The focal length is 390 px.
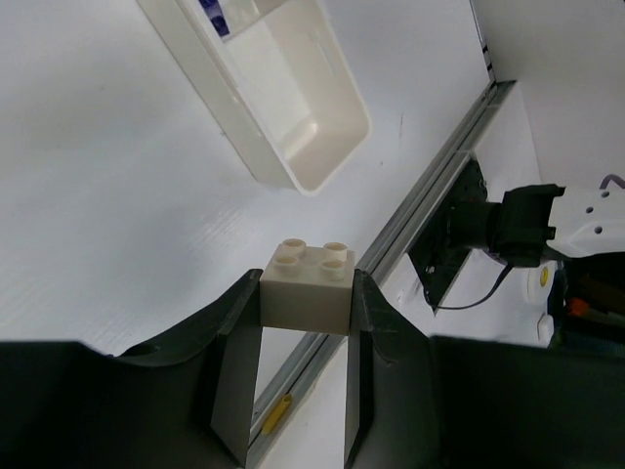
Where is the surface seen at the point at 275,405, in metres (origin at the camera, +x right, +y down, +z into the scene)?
(-0.035, 0.157, 0.360)

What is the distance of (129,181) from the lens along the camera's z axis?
25.5 cm

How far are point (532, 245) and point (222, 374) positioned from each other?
0.414 meters

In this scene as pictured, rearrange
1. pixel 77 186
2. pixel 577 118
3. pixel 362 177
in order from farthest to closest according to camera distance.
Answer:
pixel 577 118 → pixel 362 177 → pixel 77 186

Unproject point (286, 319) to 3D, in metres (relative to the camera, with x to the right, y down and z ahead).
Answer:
(-0.009, 0.028, 0.135)

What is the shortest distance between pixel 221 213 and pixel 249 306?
0.653 ft

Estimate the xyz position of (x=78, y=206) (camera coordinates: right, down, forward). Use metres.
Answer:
(-0.146, -0.020, 0.237)

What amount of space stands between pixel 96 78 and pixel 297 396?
1.025 feet

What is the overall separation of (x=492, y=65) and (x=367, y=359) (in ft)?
2.231

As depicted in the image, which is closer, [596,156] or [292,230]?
[292,230]

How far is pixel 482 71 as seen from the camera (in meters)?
0.559

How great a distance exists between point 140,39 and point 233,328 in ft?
0.783

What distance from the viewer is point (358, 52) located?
385mm

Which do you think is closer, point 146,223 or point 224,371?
point 224,371

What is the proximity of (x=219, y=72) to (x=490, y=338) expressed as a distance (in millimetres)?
628

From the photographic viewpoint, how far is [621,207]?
0.345 meters

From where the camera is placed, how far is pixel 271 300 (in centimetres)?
13.2

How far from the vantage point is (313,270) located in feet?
0.442

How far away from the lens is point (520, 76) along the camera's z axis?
607mm

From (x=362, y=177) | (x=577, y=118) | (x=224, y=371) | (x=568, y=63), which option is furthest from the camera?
(x=577, y=118)

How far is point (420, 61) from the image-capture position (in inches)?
17.86

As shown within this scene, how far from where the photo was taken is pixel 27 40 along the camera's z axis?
212 mm

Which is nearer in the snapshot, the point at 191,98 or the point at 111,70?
the point at 111,70
